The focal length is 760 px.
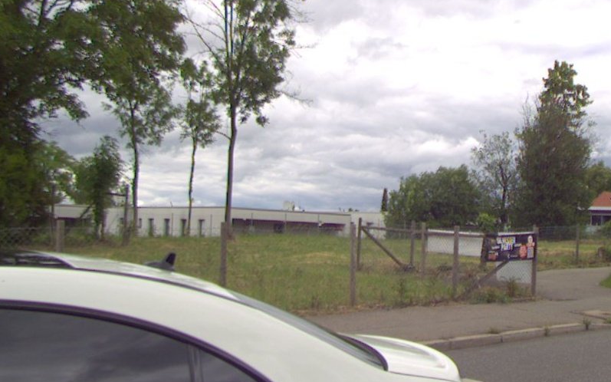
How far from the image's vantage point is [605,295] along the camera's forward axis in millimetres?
15300

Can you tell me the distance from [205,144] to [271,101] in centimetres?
803

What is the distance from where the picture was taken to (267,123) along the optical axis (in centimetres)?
3324

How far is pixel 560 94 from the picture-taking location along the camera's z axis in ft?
197

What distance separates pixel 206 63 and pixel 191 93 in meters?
1.89

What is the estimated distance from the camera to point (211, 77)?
41436mm

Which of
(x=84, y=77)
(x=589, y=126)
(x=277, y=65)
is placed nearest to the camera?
(x=84, y=77)

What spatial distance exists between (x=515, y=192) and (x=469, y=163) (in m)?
4.66

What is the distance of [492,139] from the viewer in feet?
194

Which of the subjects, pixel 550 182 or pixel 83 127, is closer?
pixel 83 127

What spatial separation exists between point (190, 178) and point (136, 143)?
134 inches

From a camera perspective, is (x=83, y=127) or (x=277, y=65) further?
(x=277, y=65)

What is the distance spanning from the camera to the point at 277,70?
32785 mm

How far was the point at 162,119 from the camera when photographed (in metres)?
38.9

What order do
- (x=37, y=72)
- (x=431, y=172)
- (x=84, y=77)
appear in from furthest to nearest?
(x=431, y=172), (x=84, y=77), (x=37, y=72)

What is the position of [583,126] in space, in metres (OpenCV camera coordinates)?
(24.06, -5.37, 63.78)

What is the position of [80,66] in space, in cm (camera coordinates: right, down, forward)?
(-801, -430, 2865)

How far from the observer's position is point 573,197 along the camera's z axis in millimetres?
58155

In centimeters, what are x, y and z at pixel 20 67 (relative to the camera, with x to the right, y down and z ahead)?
(-921, -383, 2621)

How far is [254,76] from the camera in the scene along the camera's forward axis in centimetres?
3183

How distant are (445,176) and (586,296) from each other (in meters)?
40.4

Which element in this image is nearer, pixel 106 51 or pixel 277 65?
pixel 106 51

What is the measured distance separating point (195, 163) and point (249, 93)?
10394mm
